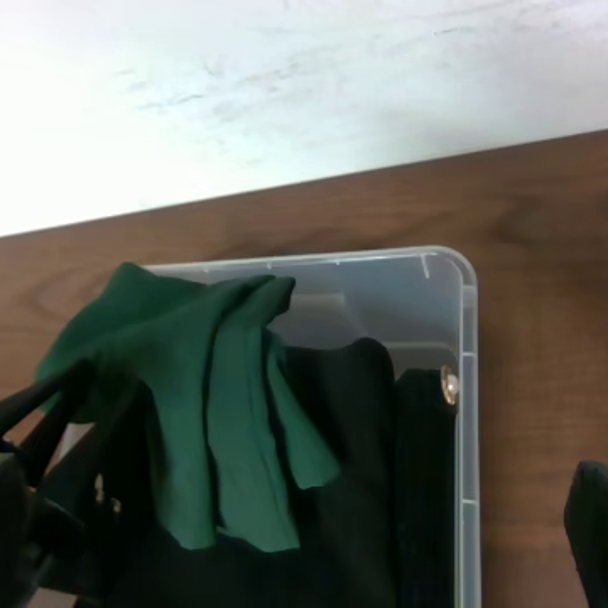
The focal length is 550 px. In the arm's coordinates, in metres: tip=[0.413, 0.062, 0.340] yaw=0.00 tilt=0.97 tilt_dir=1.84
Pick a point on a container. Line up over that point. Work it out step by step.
Container: pixel (466, 389)
Spot straight below the gripper: (454, 562)
Error right in the picture ≈ 0.019 m
Error up in the picture ≈ 0.088 m
Picture right, in the arm's axes = (cos(yaw), sin(yaw)) = (cos(0.00), sin(0.00)) = (1.000, 0.000)
Picture up, in the arm's axes = (-sin(yaw), cos(yaw)) = (0.000, 1.000)
Move = error right × picture right + error up × picture up = 0.019 × (1.000, 0.000) + 0.088 × (0.000, 1.000) = (0.019, 0.088) m
New position = tip + move = (0.413, 0.062) + (0.019, 0.088) = (0.432, 0.150) m
Length of the move = √(0.019² + 0.088²) = 0.090 m
Lined up to begin with (within 0.02 m)? 0.090 ≥ 0.02, so no
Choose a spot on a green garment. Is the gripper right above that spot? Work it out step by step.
Green garment: pixel (217, 406)
Spot straight below the gripper: (454, 562)
Error right in the picture ≈ -0.113 m
Error up in the picture ≈ 0.078 m
Picture right, in the arm's axes = (cos(yaw), sin(yaw)) = (cos(0.00), sin(0.00)) = (1.000, 0.000)
Picture up, in the arm's axes = (-sin(yaw), cos(yaw)) = (0.000, 1.000)
Move = error right × picture right + error up × picture up = -0.113 × (1.000, 0.000) + 0.078 × (0.000, 1.000) = (-0.113, 0.078) m
New position = tip + move = (0.413, 0.062) + (-0.113, 0.078) = (0.300, 0.140) m
Length of the move = √((-0.113)² + 0.078²) = 0.137 m
Lined up (within 0.02 m)? 0.137 ≥ 0.02, so no
